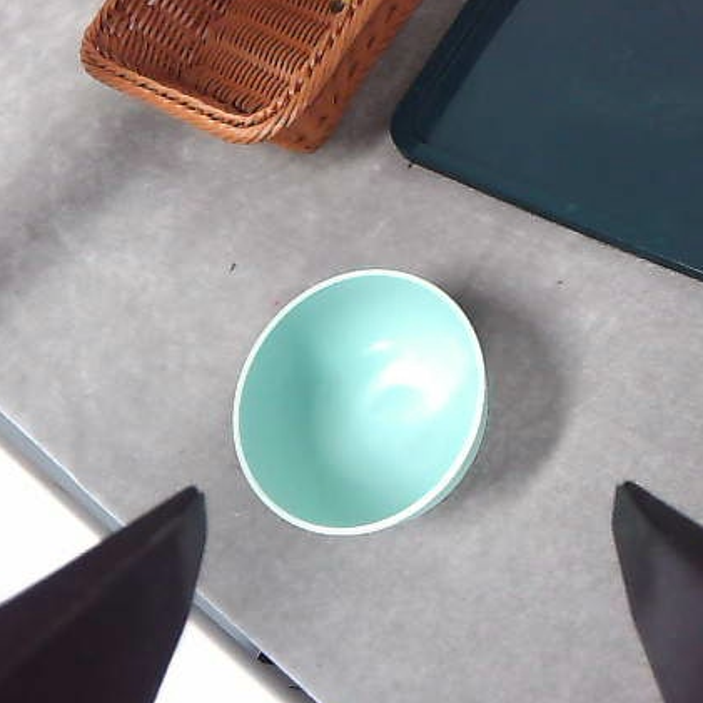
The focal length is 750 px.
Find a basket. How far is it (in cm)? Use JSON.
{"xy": [254, 30], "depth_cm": 51.3}
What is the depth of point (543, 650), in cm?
31.6
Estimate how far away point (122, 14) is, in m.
0.491
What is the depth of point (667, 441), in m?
0.328
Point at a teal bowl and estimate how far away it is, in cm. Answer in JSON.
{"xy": [359, 401], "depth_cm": 38.5}
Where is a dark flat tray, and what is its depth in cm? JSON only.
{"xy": [680, 114], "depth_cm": 38.0}
